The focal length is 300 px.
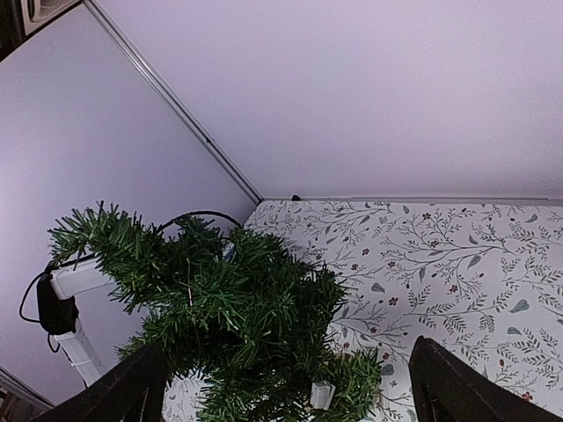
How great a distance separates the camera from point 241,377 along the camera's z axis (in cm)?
21.1

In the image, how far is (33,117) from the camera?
0.611m

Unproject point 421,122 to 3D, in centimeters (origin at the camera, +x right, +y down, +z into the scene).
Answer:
(24.8, -15.6, 48.3)

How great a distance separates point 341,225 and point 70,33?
38.29 inches

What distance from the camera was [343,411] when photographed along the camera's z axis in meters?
0.219

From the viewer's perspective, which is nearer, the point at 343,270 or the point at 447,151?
the point at 447,151

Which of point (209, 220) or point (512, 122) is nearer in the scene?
point (512, 122)

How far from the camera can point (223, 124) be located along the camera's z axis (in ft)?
2.803

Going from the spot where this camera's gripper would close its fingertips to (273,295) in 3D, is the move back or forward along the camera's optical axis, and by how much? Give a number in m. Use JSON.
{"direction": "forward", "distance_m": 0.122}

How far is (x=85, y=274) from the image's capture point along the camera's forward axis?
45.9cm

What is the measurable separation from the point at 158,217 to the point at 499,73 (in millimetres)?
919

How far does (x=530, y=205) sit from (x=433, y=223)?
19.8cm

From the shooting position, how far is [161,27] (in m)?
0.642

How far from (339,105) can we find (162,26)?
508 mm

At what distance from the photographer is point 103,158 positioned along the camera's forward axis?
2.489 ft

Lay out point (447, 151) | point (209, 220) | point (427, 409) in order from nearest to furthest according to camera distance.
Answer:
point (427, 409), point (447, 151), point (209, 220)

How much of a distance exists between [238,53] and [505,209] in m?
0.627

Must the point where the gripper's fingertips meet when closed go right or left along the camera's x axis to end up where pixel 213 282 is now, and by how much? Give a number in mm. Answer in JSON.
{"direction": "left", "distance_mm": 47}

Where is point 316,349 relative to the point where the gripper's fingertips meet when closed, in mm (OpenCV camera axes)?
(26, 64, 137)

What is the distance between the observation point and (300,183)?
0.874m

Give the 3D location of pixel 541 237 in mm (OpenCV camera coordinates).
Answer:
(422, 46, 362)

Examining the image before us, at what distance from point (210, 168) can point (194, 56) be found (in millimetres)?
400

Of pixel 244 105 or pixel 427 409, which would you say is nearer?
pixel 427 409

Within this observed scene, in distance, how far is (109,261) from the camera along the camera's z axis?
0.655 feet

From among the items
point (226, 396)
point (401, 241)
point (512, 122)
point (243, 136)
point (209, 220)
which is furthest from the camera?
point (209, 220)

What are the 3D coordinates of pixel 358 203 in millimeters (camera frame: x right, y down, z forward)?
(185, -15, 721)

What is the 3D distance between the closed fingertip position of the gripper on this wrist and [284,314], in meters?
0.121
